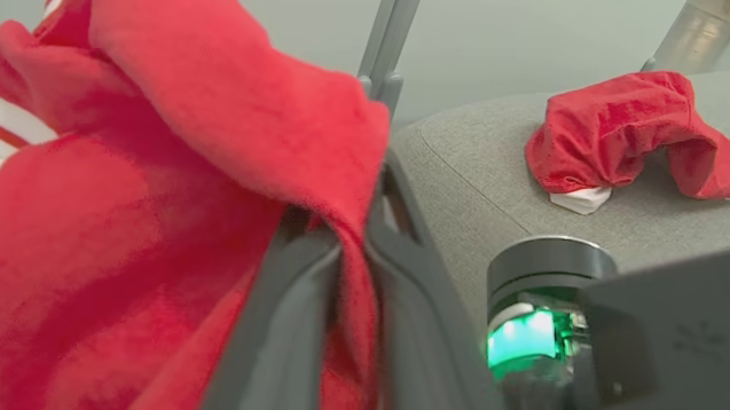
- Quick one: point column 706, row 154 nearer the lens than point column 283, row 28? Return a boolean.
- true
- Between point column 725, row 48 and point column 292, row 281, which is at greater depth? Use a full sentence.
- Out of point column 725, row 48 and point column 292, row 281, the one further from the camera is point column 725, row 48.
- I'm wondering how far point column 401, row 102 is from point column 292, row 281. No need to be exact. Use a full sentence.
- Point column 292, row 281 and point column 401, row 102 are 87 centimeters apart.
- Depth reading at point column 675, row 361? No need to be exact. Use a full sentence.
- The distance from the camera to point column 675, row 361 is 8 centimeters.
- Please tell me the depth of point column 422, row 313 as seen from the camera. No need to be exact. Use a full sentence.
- Along the camera's viewing axis, point column 422, row 313 is 7 centimeters out.
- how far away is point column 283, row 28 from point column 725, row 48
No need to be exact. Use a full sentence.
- The 3D distance between point column 725, row 48 and point column 283, row 28 comes to 347 centimeters.
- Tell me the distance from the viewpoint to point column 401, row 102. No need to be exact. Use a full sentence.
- Relative to the camera, point column 401, row 102 sits at a depth of 93 centimeters.
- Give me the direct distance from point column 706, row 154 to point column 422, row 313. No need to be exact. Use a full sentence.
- The 3D distance between point column 706, row 154 and point column 422, row 313 comes to 47 centimeters.
